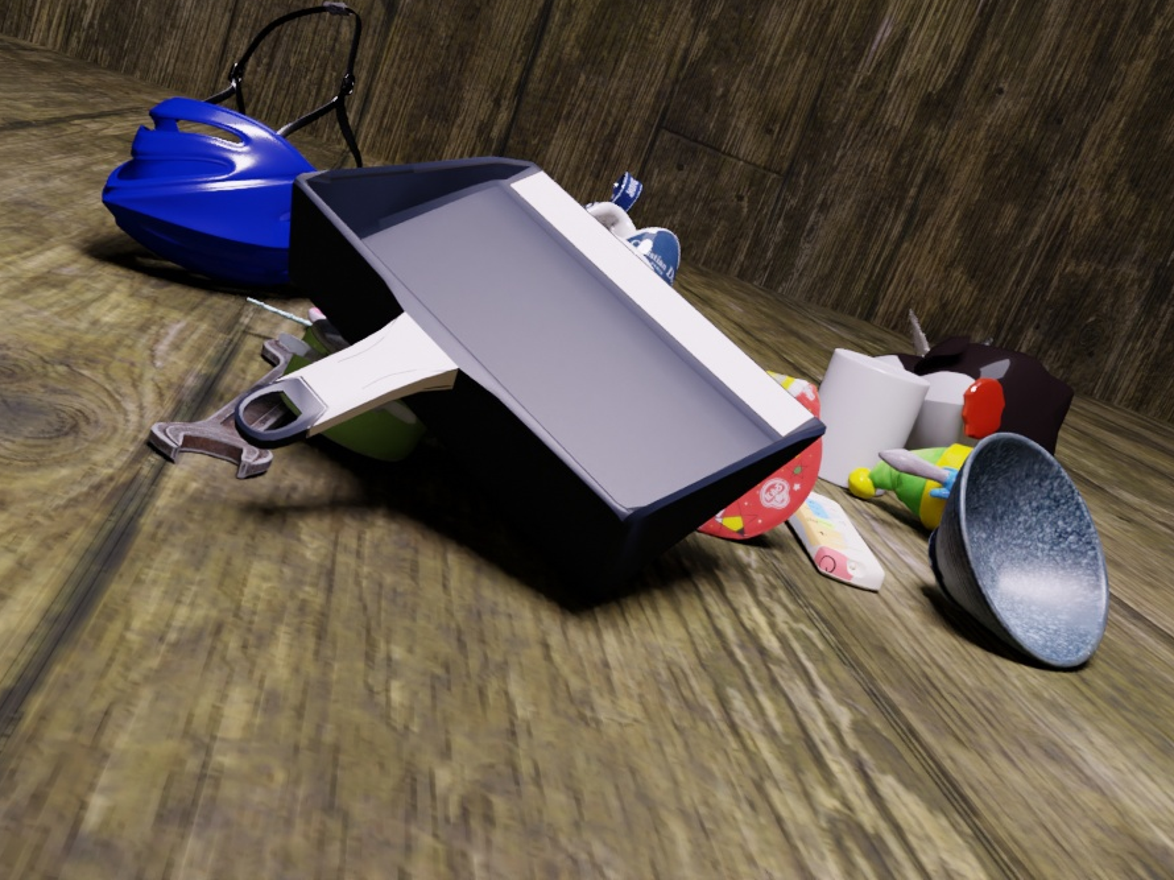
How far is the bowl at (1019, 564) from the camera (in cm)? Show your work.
Edge pixels: (1025, 437), (1026, 655)
Physical size ≈ 12.8 cm
Size in the image = sqrt((1026 - 1025)^2 + (655 - 437)^2) = 218 px
Focal length ≈ 1210 px
Distance from the camera = focal length * physical size / size in the image = 1210 * 12.8 / 218 = 71.0 cm
